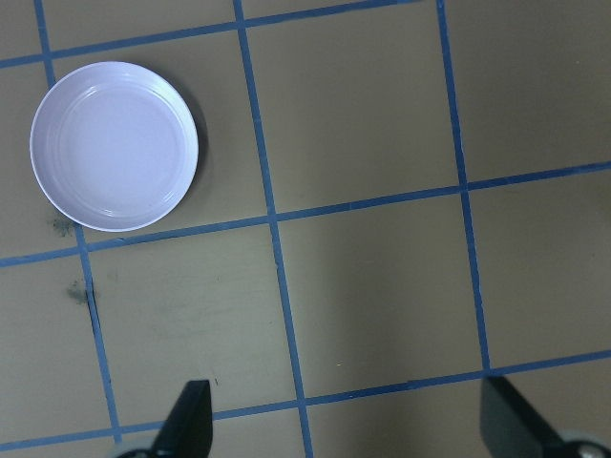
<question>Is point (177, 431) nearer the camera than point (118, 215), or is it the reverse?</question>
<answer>point (177, 431)</answer>
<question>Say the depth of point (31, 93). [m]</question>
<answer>0.540</answer>
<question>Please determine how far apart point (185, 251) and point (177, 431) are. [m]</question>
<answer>0.455</answer>
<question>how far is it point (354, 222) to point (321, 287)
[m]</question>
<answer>0.092</answer>
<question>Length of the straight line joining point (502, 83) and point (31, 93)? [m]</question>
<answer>0.578</answer>
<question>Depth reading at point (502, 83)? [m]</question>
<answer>0.541</answer>
